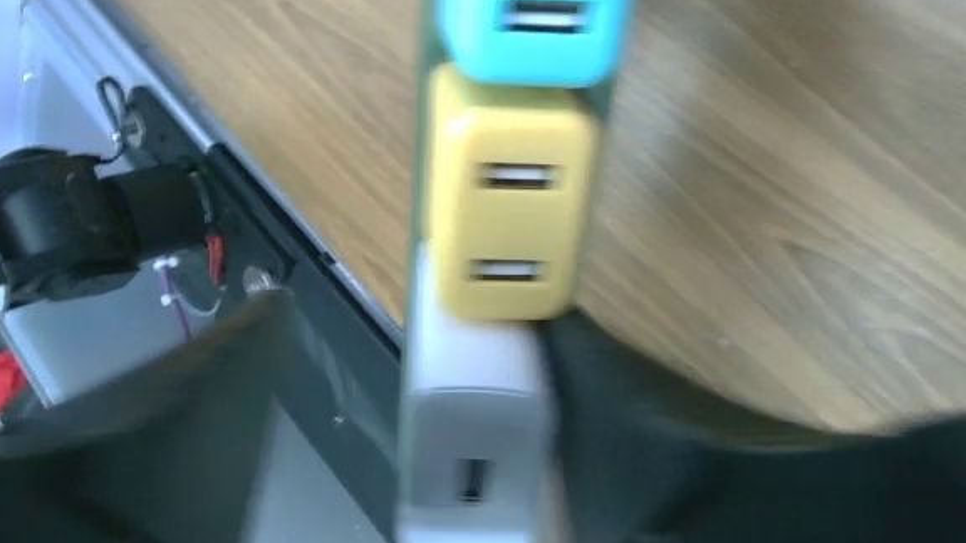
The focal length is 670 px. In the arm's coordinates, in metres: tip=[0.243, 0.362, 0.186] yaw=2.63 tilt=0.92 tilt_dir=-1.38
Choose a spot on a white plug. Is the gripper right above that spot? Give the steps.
White plug: at (475, 439)
Spot straight below the gripper: (667, 196)
Error right in the image: about 0.036 m, ignoring height (the point only appears left of the landing spot because of the viewpoint)
Error up in the image: about -0.012 m
Image right, in the arm's axes = (cos(yaw), sin(yaw)) = (cos(2.63), sin(2.63)) = (-0.872, 0.490)
Image up, in the arm's axes = (-sin(yaw), cos(yaw)) = (-0.490, -0.872)
Move = error right * image right + error up * image up = 0.036 * (-0.872, 0.490) + (-0.012) * (-0.490, -0.872) = (-0.026, 0.028) m
Goal = tip + move = (0.243, 0.362) + (-0.026, 0.028) = (0.217, 0.390) m
Distance to move = sqrt((-0.026)^2 + 0.028^2) = 0.038 m
Lined up (within 0.02 m)? 0.038 >= 0.02, so no
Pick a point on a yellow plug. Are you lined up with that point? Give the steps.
Yellow plug: at (514, 149)
Spot straight below the gripper: (667, 196)
Error right in the image: about 0.038 m, ignoring height (the point only appears left of the landing spot because of the viewpoint)
Error up in the image: about 0.038 m
Image right, in the arm's axes = (cos(yaw), sin(yaw)) = (cos(2.63), sin(2.63)) = (-0.872, 0.490)
Image up, in the arm's axes = (-sin(yaw), cos(yaw)) = (-0.490, -0.872)
Move = error right * image right + error up * image up = 0.038 * (-0.872, 0.490) + 0.038 * (-0.490, -0.872) = (-0.052, -0.015) m
Goal = tip + move = (0.243, 0.362) + (-0.052, -0.015) = (0.191, 0.347) m
Distance to move = sqrt((-0.052)^2 + (-0.015)^2) = 0.054 m
Lined up (within 0.02 m)? 0.054 >= 0.02, so no
